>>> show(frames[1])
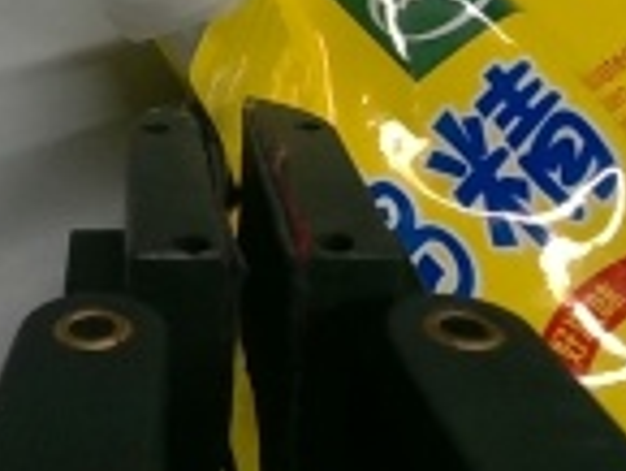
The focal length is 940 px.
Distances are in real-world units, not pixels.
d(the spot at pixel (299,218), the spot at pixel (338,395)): 1.5 centimeters
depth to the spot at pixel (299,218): 8.1 centimeters
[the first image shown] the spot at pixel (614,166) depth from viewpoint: 13.0 centimeters
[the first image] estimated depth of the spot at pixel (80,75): 12.2 centimeters
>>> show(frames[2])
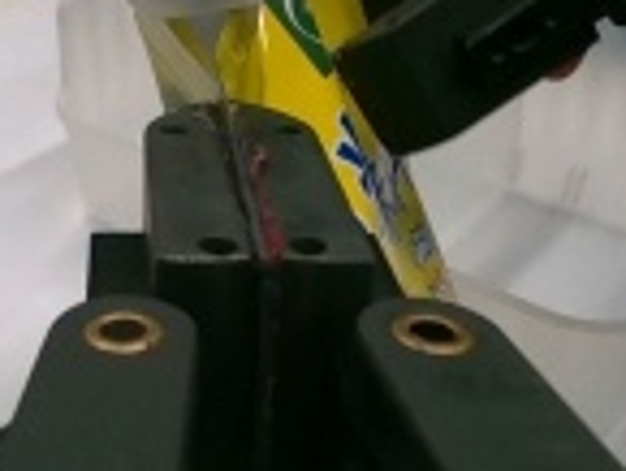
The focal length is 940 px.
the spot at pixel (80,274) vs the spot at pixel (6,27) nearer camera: the spot at pixel (80,274)
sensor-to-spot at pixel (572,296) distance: 35.2 centimeters
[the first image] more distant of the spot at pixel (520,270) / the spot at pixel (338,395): the spot at pixel (520,270)
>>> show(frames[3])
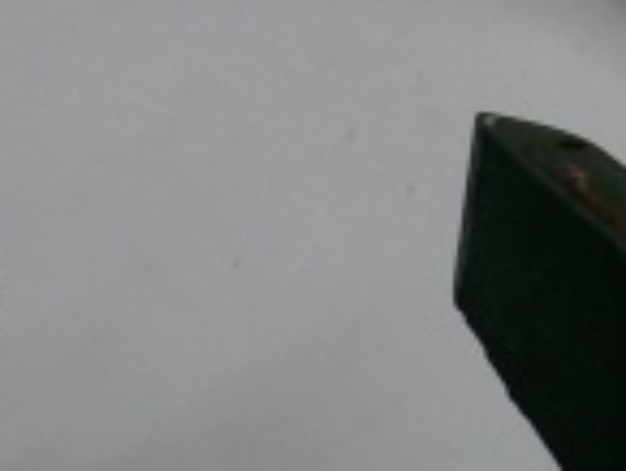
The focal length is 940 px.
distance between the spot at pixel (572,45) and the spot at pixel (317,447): 16.3 centimeters
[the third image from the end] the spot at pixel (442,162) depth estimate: 11.7 centimeters
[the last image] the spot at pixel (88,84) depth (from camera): 25.0 centimeters
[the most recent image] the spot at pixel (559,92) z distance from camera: 28.1 centimeters
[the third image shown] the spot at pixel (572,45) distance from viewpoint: 29.8 centimeters
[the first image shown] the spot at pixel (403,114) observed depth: 11.7 centimeters
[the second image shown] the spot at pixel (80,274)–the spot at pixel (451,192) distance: 14.3 centimeters
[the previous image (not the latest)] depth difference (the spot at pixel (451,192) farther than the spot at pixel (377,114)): 20.3 centimeters
